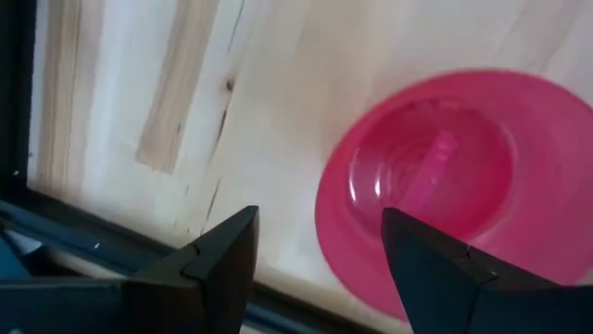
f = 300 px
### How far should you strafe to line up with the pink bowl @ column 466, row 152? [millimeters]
right: 81

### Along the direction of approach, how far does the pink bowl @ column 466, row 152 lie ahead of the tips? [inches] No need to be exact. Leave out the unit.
2

